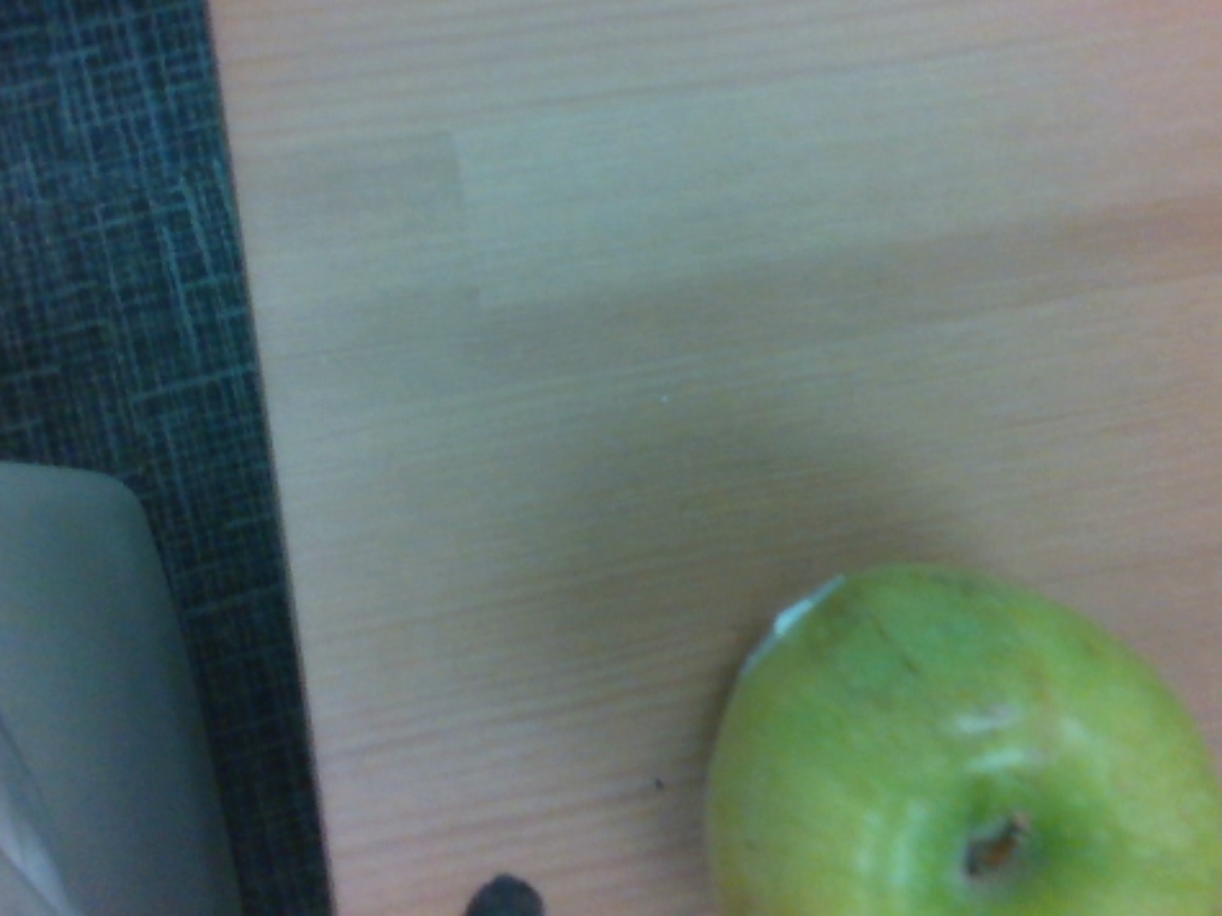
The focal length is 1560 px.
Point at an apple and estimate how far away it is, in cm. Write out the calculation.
Location: (940, 747)
Edge pixels: (716, 741), (1202, 741)
Size in pixels = 1202 − 716 = 486 px
Real size ≈ 6.1 cm
Distance = focal length × real size / size in pixels = 1560 × 6.1 / 486 = 19.6 cm
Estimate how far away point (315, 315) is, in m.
0.25
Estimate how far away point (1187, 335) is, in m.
0.26
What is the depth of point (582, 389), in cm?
24.8
